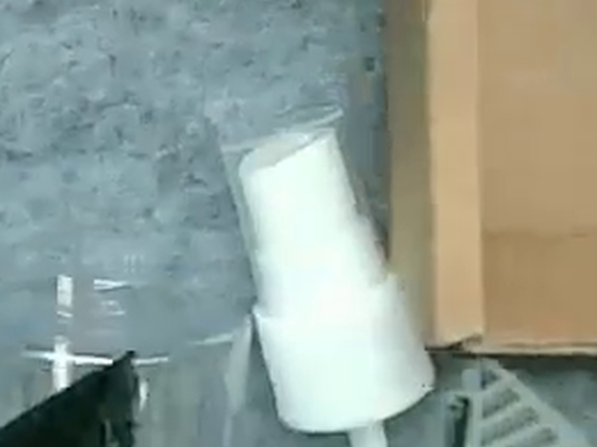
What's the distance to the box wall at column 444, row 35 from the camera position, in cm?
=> About 10.7cm
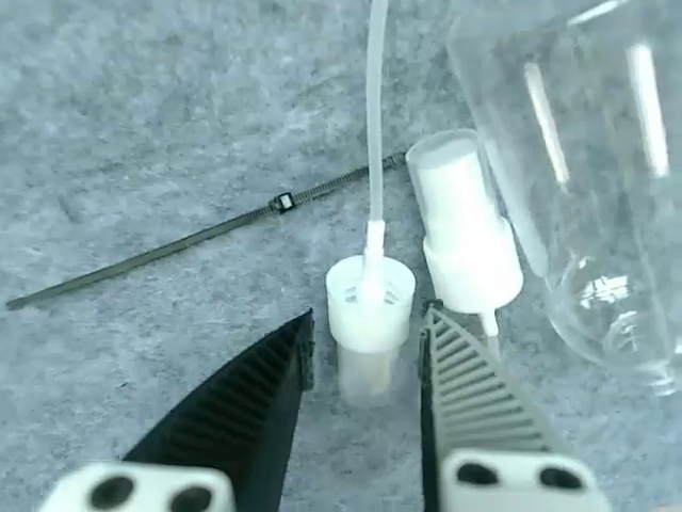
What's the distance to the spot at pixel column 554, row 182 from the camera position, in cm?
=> About 12.4cm
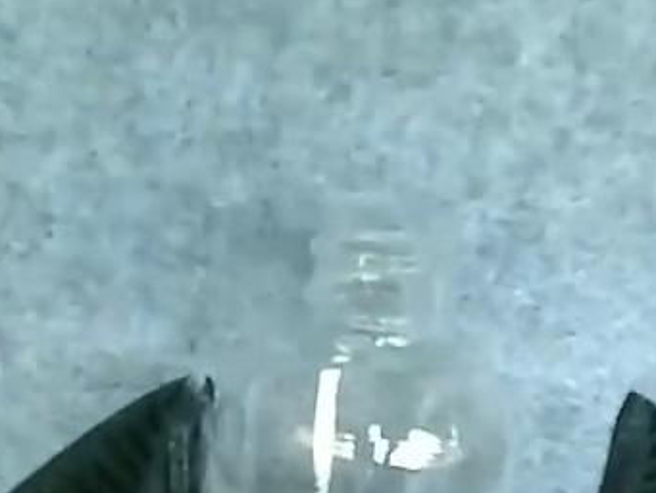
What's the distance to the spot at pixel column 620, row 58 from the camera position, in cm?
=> About 12.6cm
